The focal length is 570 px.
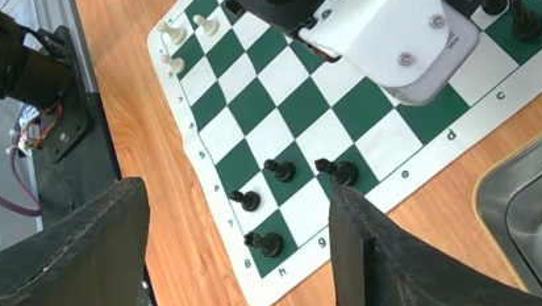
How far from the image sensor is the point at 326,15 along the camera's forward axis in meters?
0.273

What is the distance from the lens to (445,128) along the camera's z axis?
0.356m

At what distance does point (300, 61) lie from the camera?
17.66 inches

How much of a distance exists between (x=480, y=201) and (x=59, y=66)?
0.535 meters

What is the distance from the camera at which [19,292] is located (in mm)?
77

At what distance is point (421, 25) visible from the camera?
0.229 m

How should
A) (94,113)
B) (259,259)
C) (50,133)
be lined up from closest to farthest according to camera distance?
(259,259), (94,113), (50,133)

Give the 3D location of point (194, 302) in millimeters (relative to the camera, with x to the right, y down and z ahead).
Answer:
(-60, 117, 445)

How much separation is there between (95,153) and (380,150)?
335 millimetres

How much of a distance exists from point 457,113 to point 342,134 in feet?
0.270

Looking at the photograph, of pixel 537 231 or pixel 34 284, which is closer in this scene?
pixel 34 284

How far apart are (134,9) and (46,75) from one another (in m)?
0.126

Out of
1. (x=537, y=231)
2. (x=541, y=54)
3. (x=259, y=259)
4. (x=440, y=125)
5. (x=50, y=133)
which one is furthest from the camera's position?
(x=50, y=133)

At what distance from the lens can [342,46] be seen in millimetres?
234

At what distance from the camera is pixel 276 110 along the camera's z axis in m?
0.450

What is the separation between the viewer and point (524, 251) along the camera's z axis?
307 millimetres

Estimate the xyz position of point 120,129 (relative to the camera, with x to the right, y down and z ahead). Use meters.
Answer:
(-0.156, -0.025, 0.582)

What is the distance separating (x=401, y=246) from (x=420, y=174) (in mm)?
269

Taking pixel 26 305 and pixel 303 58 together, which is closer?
pixel 26 305

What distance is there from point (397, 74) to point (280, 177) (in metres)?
0.196

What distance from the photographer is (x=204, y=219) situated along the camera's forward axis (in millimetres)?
465

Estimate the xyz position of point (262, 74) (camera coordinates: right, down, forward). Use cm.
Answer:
(-0.7, -6.6, 47.1)
